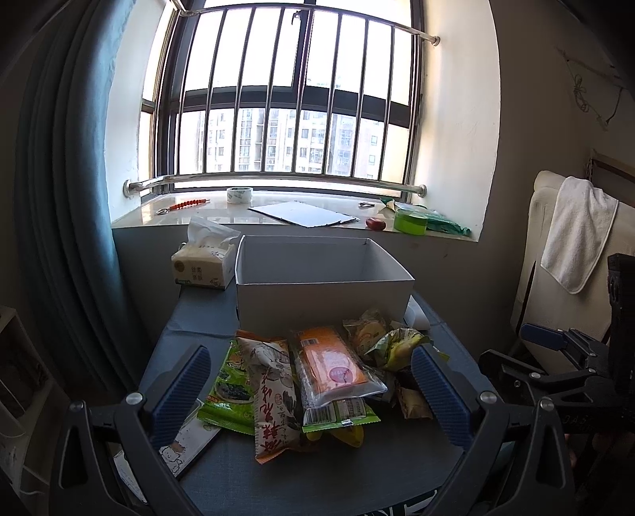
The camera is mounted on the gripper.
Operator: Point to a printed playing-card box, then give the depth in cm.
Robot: I can't spot any printed playing-card box.
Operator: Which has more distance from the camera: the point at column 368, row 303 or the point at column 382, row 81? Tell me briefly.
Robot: The point at column 382, row 81, I'd say.
